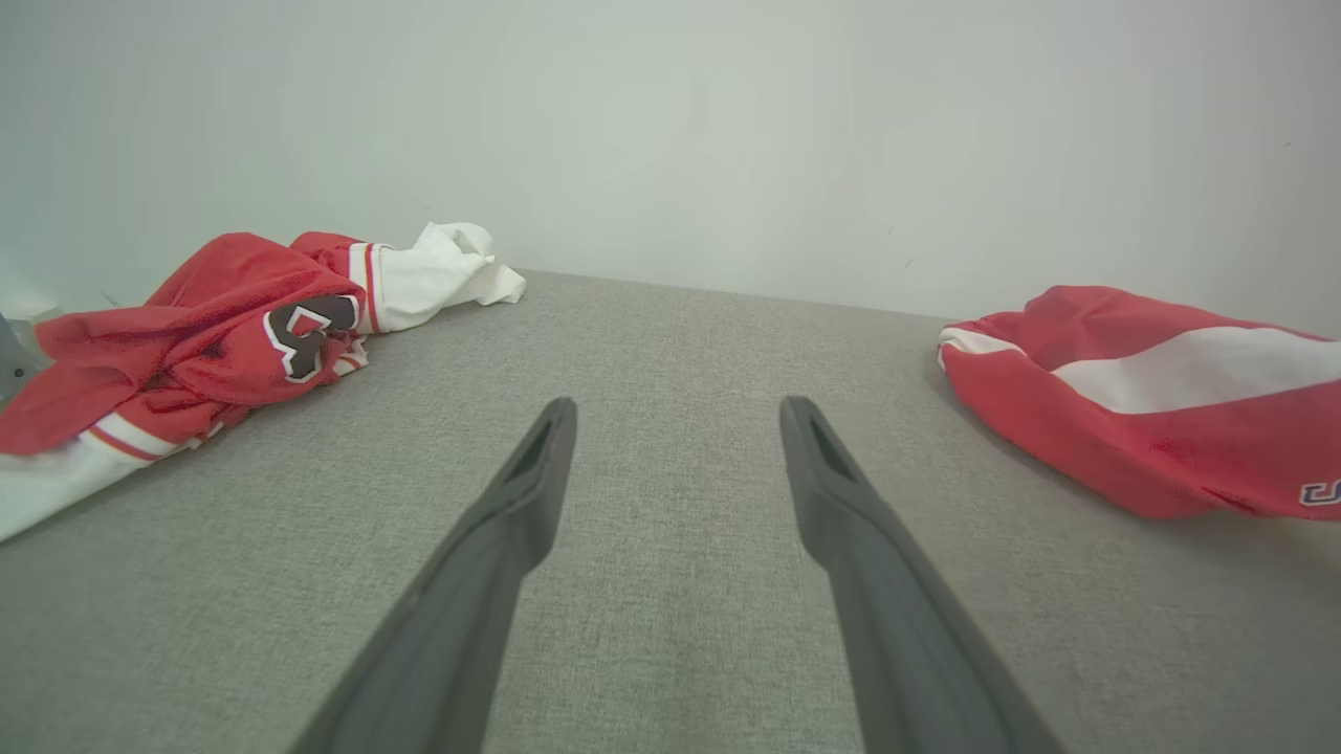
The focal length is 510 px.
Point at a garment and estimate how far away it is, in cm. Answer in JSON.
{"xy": [1170, 399], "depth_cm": 22.6}
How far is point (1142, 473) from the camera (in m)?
0.226
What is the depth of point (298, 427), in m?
0.248
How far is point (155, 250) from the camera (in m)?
0.617
